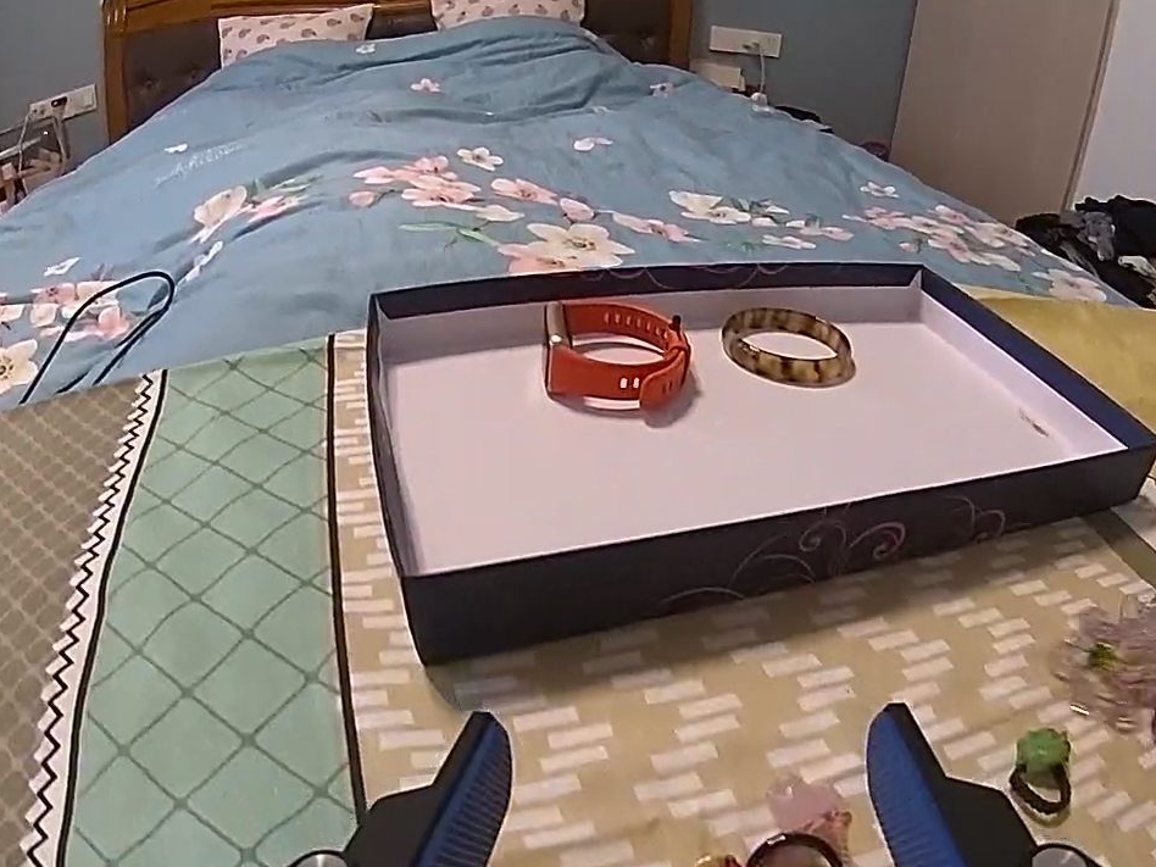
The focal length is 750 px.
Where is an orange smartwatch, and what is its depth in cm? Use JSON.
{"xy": [573, 374], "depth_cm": 28.7}
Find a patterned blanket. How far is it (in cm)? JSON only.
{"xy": [114, 639], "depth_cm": 17.5}
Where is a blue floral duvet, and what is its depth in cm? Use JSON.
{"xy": [316, 177], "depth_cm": 67.8}
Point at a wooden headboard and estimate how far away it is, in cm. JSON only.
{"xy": [161, 33], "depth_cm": 136.0}
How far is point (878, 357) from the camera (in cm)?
36.2
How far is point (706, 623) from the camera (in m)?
0.215
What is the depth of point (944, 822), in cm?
8.5
